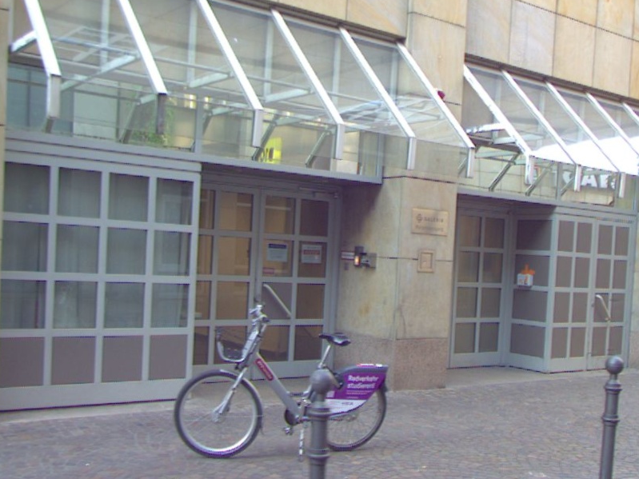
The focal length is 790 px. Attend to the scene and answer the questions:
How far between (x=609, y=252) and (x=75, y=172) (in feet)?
27.5

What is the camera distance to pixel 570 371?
10.9 meters

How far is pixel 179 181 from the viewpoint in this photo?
7964mm

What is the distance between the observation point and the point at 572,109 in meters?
11.4

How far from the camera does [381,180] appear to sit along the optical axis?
9.23 meters

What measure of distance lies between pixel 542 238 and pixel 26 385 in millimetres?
7375

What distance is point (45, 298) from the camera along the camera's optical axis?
278 inches

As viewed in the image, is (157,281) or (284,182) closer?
(157,281)

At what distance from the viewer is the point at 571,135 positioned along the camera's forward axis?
32.8ft

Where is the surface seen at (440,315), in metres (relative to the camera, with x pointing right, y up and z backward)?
(1.45, -0.88, -9.51)

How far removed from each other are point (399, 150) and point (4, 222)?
3.69 m

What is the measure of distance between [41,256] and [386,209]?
12.9 ft

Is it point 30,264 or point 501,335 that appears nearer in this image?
point 30,264

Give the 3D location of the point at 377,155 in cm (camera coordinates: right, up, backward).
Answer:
(67, 93, -929)

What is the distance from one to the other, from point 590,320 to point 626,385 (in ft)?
6.63

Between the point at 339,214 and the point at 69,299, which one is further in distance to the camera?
the point at 339,214

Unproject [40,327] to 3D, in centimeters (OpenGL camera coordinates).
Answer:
(-251, -76, -695)

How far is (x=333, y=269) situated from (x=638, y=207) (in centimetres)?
544

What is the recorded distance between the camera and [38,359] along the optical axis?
6987 mm

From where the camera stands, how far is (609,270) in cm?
1227

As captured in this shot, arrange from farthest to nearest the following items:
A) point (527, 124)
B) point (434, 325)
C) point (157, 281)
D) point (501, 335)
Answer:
point (501, 335) → point (527, 124) → point (434, 325) → point (157, 281)

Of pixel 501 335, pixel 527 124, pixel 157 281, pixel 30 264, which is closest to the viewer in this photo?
pixel 30 264

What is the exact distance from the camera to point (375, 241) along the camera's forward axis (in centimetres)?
923
